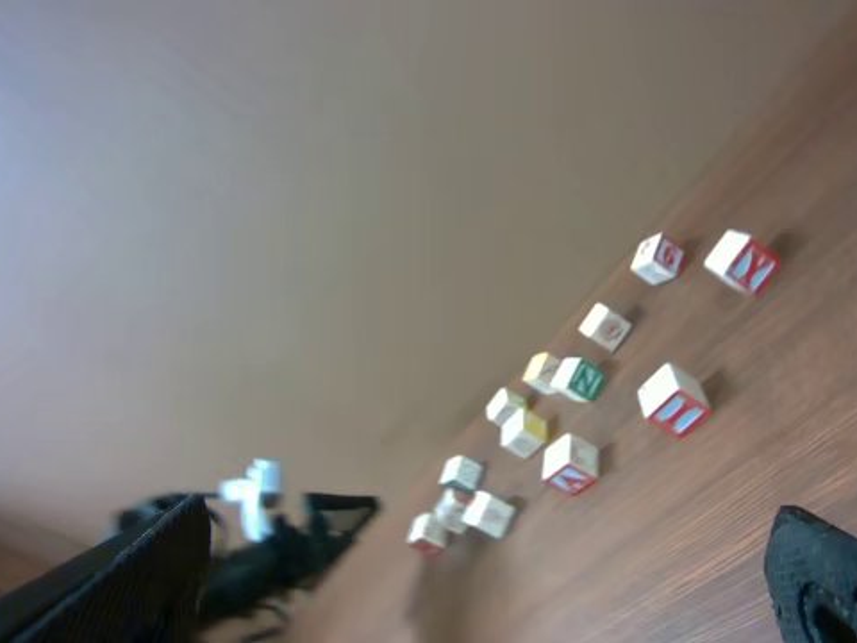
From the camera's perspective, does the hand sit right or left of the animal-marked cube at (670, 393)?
Left.
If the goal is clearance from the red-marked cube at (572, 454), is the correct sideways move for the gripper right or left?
Left.
